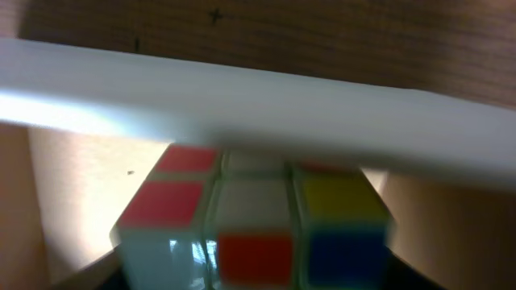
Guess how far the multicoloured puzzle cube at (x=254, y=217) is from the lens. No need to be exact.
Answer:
2 inches.
